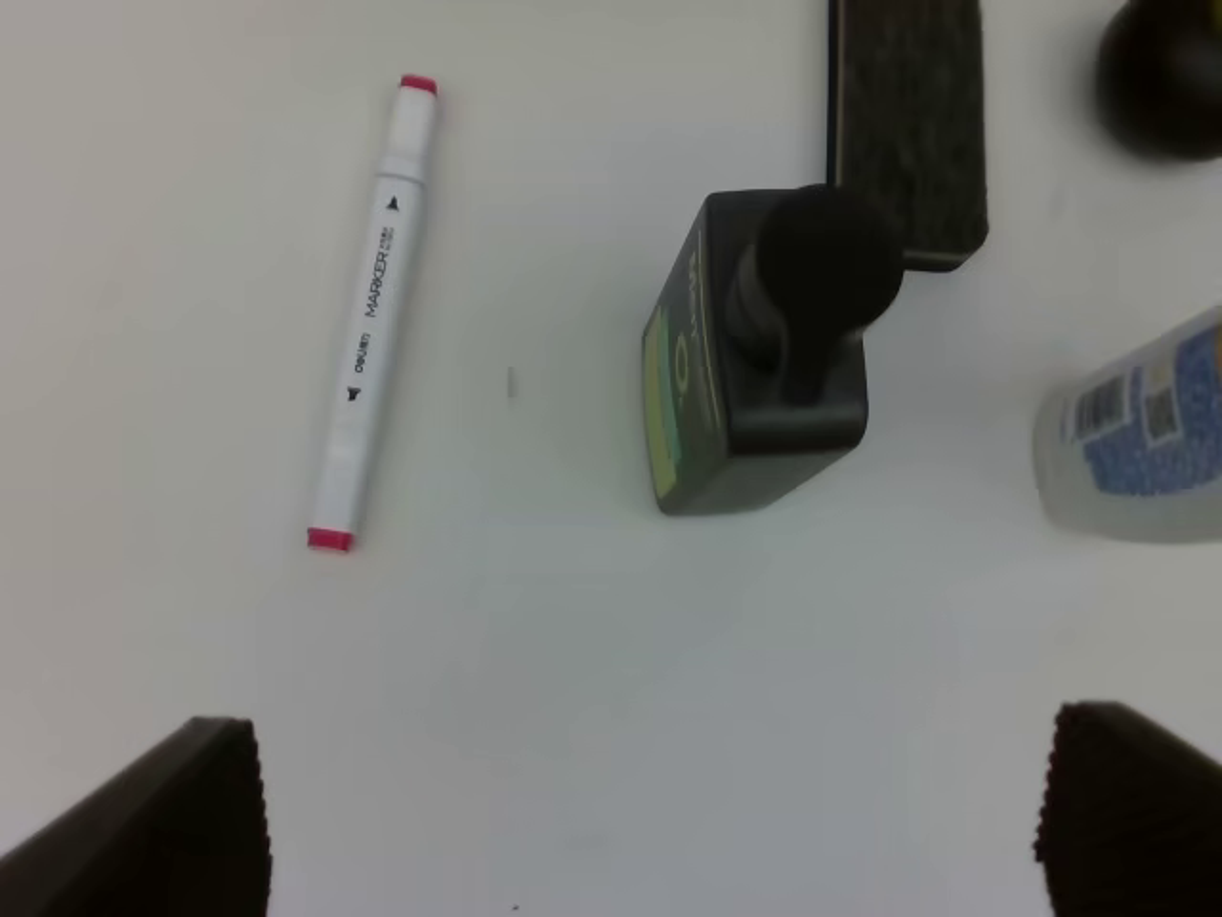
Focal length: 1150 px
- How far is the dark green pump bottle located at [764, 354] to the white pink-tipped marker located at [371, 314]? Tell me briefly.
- About 14.6 centimetres, straight-line.
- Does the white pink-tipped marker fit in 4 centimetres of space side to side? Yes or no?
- Yes
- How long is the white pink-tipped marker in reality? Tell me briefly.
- Roughly 15.0 centimetres.
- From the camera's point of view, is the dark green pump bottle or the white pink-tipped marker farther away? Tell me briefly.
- It would be the white pink-tipped marker.
